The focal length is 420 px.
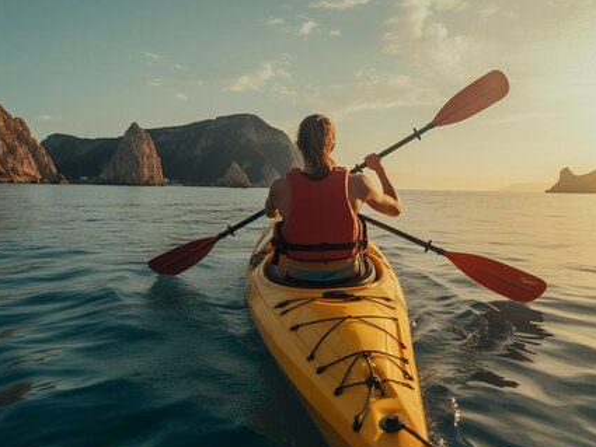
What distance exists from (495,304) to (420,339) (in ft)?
7.37

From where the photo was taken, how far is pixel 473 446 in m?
2.87

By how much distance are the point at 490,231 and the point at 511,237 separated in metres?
2.27

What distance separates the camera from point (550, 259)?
10.3 m

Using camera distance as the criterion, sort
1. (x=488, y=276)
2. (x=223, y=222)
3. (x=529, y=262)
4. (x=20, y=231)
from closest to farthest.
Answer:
(x=488, y=276), (x=529, y=262), (x=20, y=231), (x=223, y=222)

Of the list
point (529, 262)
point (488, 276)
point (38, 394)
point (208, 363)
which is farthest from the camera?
point (529, 262)

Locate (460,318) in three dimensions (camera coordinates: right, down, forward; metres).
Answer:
(2.32, 1.35, 5.78)

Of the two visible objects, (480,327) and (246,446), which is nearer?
(246,446)

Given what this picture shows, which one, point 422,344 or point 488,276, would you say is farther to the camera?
point 488,276

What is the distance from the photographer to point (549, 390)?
11.9 feet

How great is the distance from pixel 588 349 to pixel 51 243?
42.1 ft

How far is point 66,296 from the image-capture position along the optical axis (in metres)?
6.94

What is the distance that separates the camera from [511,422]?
3.15 m

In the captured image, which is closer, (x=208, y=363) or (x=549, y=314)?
(x=208, y=363)

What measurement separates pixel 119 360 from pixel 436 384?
3131 mm

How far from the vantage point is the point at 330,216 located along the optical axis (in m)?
4.31

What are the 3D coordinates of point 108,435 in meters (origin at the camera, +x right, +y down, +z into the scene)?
(-1.31, 1.48, 3.13)

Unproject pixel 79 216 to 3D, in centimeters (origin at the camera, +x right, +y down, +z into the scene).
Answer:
(-1026, -34, 2130)

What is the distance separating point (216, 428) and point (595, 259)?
10855 mm

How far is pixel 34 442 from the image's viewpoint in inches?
121

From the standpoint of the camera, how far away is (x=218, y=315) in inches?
242

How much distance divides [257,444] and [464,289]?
18.3 feet

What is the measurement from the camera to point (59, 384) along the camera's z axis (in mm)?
3899
